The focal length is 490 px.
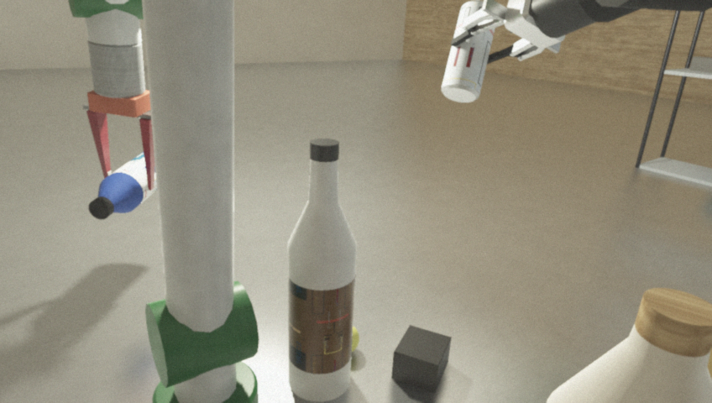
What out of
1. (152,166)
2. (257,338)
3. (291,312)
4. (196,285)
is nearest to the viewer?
(196,285)

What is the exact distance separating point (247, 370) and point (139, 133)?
1.357 meters

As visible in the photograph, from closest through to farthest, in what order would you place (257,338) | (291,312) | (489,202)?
(257,338) < (291,312) < (489,202)

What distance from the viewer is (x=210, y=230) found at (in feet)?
1.404

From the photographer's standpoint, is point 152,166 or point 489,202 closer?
point 152,166

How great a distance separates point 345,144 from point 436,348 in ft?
3.750

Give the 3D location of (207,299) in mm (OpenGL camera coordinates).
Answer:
(-138, -91, -459)

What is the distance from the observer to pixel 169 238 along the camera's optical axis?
43.1cm

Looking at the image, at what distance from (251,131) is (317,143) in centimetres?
136.6

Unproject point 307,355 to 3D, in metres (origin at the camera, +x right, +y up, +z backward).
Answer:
(-0.054, -0.173, -0.552)

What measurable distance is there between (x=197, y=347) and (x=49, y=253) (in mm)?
570

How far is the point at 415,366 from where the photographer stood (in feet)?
1.948

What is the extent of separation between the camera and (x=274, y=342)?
26.39 inches

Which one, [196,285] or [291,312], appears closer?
[196,285]

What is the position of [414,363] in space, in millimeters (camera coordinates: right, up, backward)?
(70, -195, -593)

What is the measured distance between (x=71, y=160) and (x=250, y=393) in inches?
44.75

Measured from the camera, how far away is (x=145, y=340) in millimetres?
663

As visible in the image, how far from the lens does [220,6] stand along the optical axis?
0.353 m

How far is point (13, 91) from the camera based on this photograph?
2.347 metres

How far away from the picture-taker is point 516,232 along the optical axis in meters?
1.055

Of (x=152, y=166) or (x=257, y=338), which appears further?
(x=152, y=166)

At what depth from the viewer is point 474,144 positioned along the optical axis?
5.779 feet

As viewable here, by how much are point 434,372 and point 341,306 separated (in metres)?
0.149
